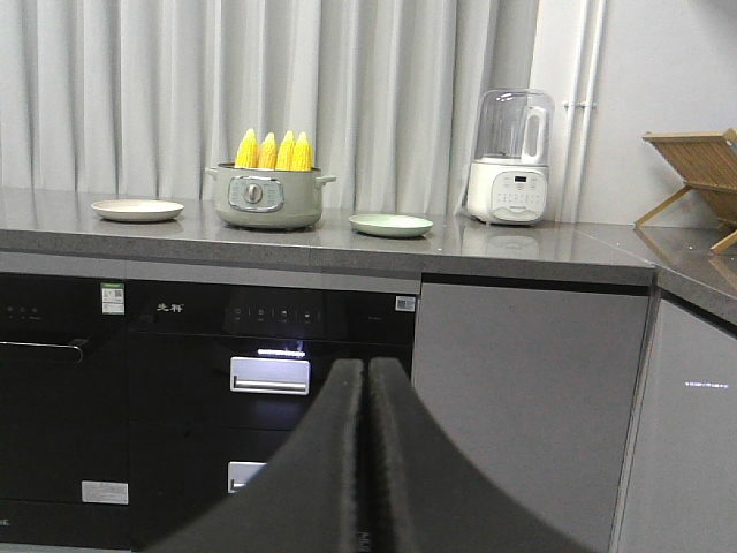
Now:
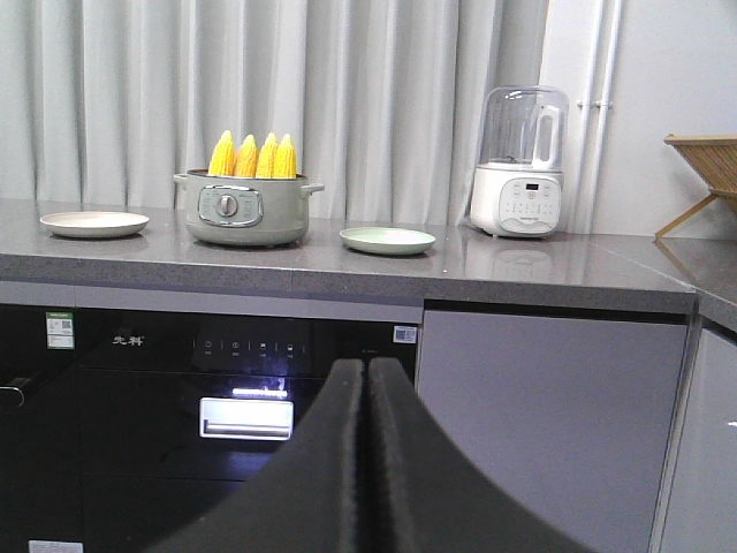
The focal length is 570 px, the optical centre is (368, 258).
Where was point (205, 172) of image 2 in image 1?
[232, 165]
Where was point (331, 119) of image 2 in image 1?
[341, 118]
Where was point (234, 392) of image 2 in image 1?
[259, 352]
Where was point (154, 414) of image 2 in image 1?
[191, 371]
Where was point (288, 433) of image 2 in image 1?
[305, 389]
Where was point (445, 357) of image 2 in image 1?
[439, 323]
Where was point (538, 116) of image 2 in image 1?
[527, 116]
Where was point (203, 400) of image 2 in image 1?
[233, 359]
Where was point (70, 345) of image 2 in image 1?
[121, 311]
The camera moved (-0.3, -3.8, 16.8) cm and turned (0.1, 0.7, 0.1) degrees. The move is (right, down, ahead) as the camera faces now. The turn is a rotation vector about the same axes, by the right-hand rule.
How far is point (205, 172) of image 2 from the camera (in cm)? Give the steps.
In image 1: (232, 165)
Lens distortion: small
With the camera's turn undone = (232, 165) rotated by (-0.1, -0.7, -0.1) degrees = (224, 166)
Parallax in x = 224 - 205 = 19 px
Pixels from centre = 224 - 368 = -144 px
Depth = (focal length * move right - pixels from centre * move ahead) / parallax = (570 * (-0.3) - (-144) * 16.8) / 19 = (-171 - (-2419.2)) / 19 = 2248.2 / 19 = 118.3 cm
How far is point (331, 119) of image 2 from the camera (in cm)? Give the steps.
In image 1: (341, 118)
Lens distortion: small
With the camera's turn undone = (341, 118) rotated by (-0.1, -0.7, -0.1) degrees = (334, 119)
Parallax in x = 334 - 331 = 3 px, too small to triangulate
Depth: about 153.3 cm
